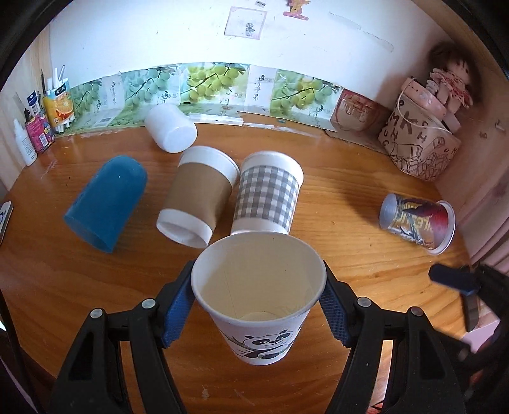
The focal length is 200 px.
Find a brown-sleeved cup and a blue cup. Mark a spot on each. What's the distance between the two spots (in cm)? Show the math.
Brown-sleeved cup: pixel (205, 178), depth ≈ 17.1 cm
Blue cup: pixel (98, 216), depth ≈ 13.8 cm
Offset across the image ≈ 10.6 cm
Depth offset = 17.1 - 13.8 = 3.3 cm
Straight-line distance = √(offset across the image² + depth offset²) = √(10.6² + 3.3²) = 11.1 cm
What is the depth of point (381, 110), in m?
0.384
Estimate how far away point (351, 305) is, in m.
0.070
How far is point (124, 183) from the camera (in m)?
0.169
